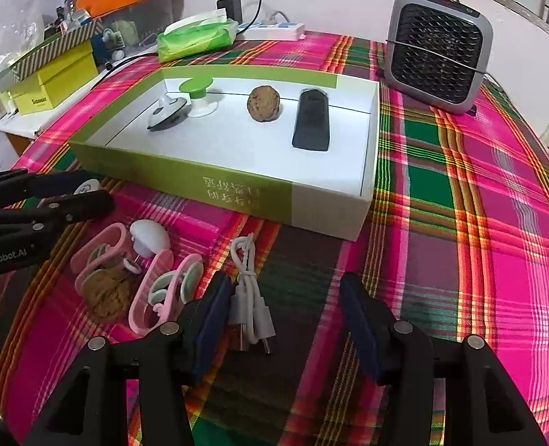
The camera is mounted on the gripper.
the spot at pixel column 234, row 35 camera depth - 35.2 cm
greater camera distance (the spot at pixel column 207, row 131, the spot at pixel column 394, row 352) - the spot at pixel column 207, row 131
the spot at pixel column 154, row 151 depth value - 19.7 cm
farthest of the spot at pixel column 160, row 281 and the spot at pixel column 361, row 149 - the spot at pixel column 361, row 149
